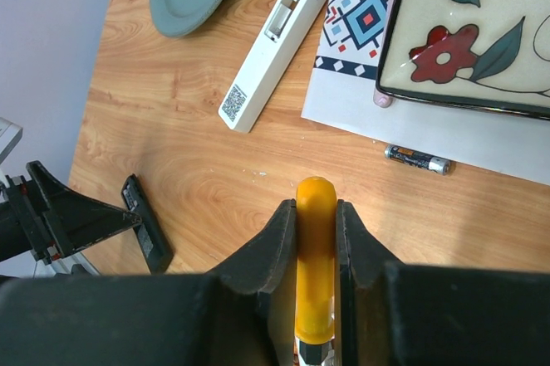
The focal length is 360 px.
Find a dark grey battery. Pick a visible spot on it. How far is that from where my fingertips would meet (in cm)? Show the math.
Where the fingertips would meet: pixel (300, 211), depth ≈ 14.9 cm
Dark grey battery: pixel (405, 155), depth ≈ 22.9 cm
Ahead = object depth - fingertip depth = 22.9 - 14.9 = 8.0 cm
Right of the fingertips ≈ 6.4 cm
Down from the fingertips ≈ -2.6 cm
Straight-line distance = sqrt(ahead^2 + right^2 + down^2) = sqrt(8.0^2 + 6.4^2 + (-2.6)^2) = 10.6 cm
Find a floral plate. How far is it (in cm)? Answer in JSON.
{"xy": [537, 45], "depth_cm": 18.2}
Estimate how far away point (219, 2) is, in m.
0.38
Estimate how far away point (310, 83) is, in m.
0.29
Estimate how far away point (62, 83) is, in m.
0.66
